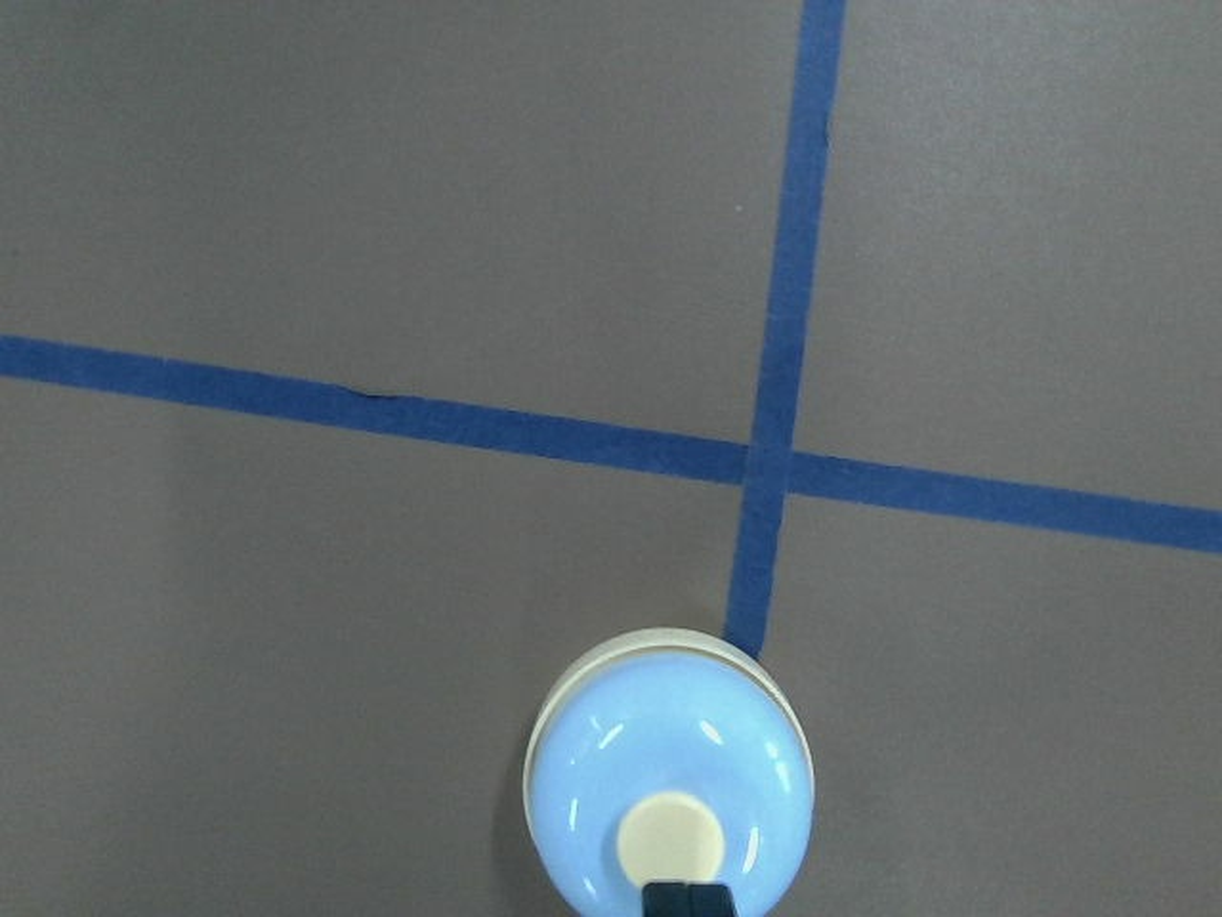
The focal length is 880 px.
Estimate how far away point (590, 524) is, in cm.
20.8
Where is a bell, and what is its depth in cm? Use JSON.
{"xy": [669, 774], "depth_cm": 17.1}
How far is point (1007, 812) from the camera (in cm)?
20.6
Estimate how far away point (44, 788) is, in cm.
20.9
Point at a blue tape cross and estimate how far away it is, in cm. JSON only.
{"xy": [768, 465], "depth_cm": 20.8}
